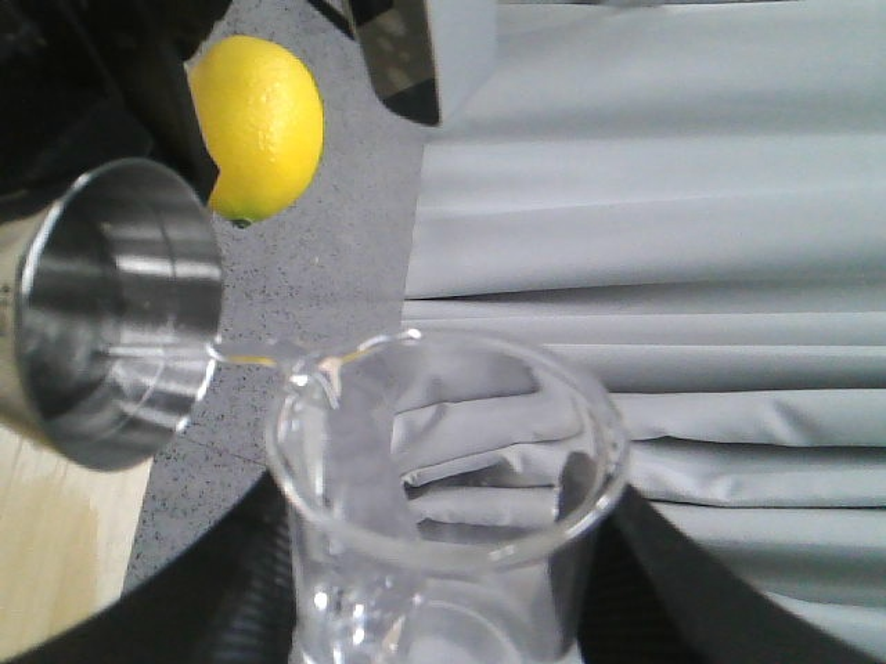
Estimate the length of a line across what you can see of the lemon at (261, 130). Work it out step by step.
True span ~ 7.8 cm
Opposite edges: (246, 37), (275, 211)
Span in pixels = sqrt((275 - 246)**2 + (211 - 37)**2) = 176 px
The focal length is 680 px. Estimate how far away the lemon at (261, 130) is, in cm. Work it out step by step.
Distance = focal length * true span / span in pixels = 680 * 7.8 / 176 = 30.1 cm
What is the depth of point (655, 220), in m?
0.645
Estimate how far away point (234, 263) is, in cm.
39.9
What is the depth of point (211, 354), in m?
0.120
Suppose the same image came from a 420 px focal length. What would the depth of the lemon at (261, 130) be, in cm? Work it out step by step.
Distance = focal length * true span / span in pixels = 420 * 7.8 / 176 = 18.6 cm
